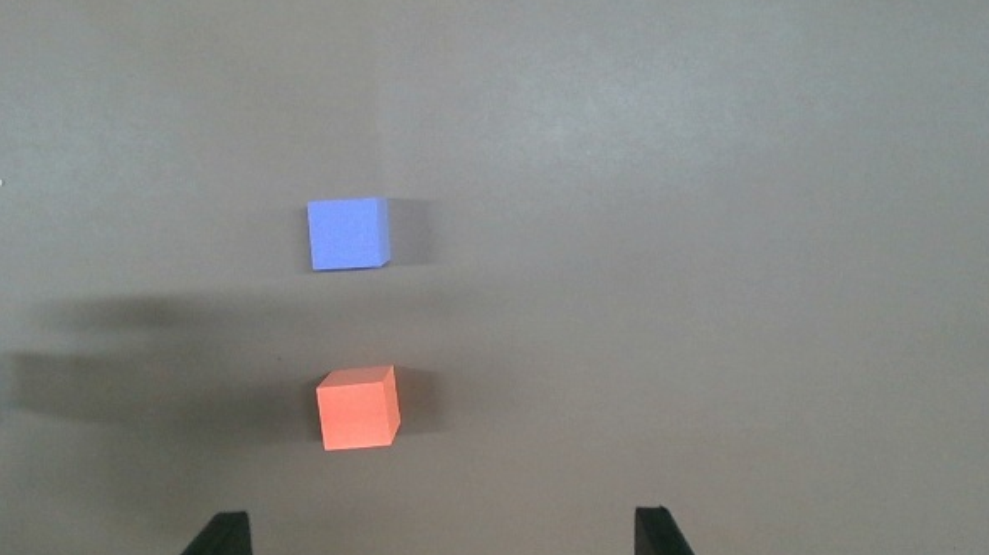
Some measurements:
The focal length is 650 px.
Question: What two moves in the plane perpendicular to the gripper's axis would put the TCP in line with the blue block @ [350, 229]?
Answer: left: 10.4 centimeters / up: 5.9 centimeters

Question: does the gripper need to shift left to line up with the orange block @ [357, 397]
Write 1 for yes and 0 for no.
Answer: 1

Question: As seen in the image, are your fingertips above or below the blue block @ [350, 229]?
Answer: below

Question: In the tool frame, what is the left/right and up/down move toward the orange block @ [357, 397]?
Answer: left: 10.4 centimeters / down: 9.4 centimeters

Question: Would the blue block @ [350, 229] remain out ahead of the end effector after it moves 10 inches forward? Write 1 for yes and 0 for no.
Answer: 1

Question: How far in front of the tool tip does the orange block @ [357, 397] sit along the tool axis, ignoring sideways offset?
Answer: 42.4 centimeters

